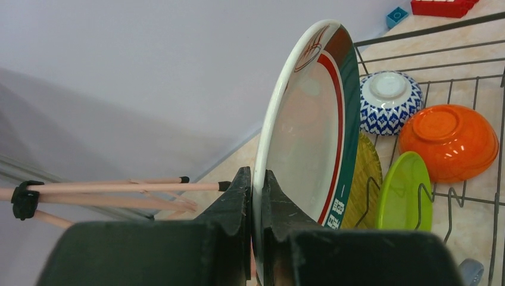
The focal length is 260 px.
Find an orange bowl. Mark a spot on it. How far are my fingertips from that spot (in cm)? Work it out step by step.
Where the fingertips would meet: pixel (256, 176), depth ≈ 14.9 cm
Orange bowl: pixel (448, 133), depth ≈ 30.4 cm
Forward = object depth - fingertip depth = 30.4 - 14.9 = 15.5 cm
Right of the fingertips ≈ 22.9 cm
Down from the fingertips ≈ -3.0 cm
Distance = √(forward² + right² + down²) = √(15.5² + 22.9² + (-3.0)²) = 27.8 cm
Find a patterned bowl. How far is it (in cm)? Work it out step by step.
Pixel: (392, 93)
Edges: (391, 71), (391, 134)
Span in pixels = 134 - 71 = 63 px
Real span ≈ 9.8 cm
Distance from the camera = focal length · real span / span in pixels = 260 · 9.8 / 63 = 40.4 cm
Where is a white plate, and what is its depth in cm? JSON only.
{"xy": [307, 145], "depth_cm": 20.2}
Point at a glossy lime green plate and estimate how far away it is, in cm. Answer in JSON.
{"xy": [396, 217], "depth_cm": 25.7}
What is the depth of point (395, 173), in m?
0.26
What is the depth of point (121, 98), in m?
0.52
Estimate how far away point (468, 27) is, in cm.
45.0
